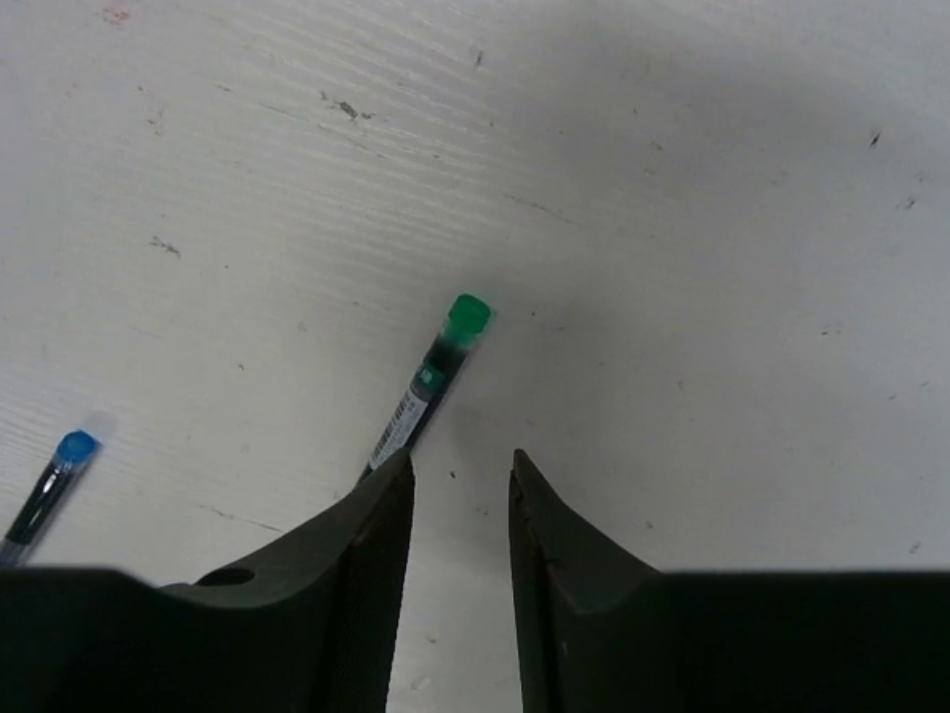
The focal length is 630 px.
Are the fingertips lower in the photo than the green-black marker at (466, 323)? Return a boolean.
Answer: true
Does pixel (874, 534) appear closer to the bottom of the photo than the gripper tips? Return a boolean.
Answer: true
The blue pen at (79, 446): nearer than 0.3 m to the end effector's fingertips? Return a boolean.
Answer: true
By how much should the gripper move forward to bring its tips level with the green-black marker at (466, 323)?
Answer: 2.8 cm
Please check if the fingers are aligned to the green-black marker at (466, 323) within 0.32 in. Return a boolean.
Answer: false
